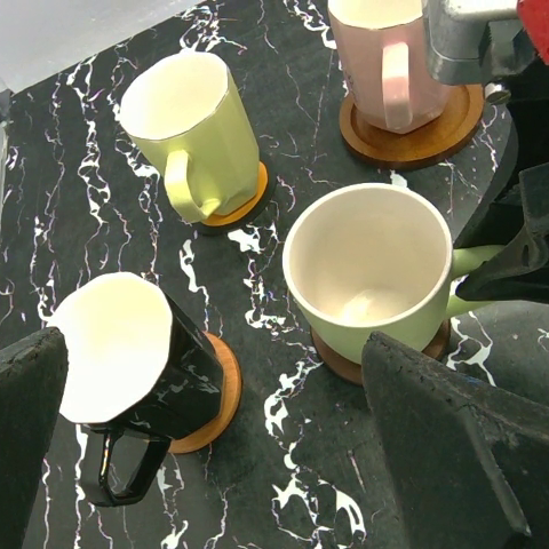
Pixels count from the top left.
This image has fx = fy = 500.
**Question:** Tell me how wide the yellow-green cup at pixel <184, 122> is.
[A] 7.6 centimetres [B] 11.2 centimetres [C] 16.4 centimetres [D] 5.2 centimetres
**Answer:** A

**Question:** If you measured the yellow-green cup at pixel <184, 122> with a tape, what would you get along its longest side?
[A] 1.8 centimetres [B] 3.4 centimetres [C] 12.4 centimetres [D] 6.5 centimetres
**Answer:** C

**Question:** Estimate how far from the lens the yellow-green cup at pixel <184, 122> is.
[A] 23.3 centimetres [B] 70.8 centimetres [C] 48.9 centimetres [D] 33.8 centimetres
**Answer:** D

**Question:** From the pink cup at pixel <399, 96>, how far is the yellow-green cup at pixel <184, 122>?
[A] 26.3 centimetres [B] 3.9 centimetres [C] 13.9 centimetres [D] 7.3 centimetres
**Answer:** C

**Question:** How far from the camera would you say the coaster at pixel <410, 151> is?
[A] 13.5 centimetres [B] 8.1 centimetres [C] 22.5 centimetres [D] 37.6 centimetres
**Answer:** D

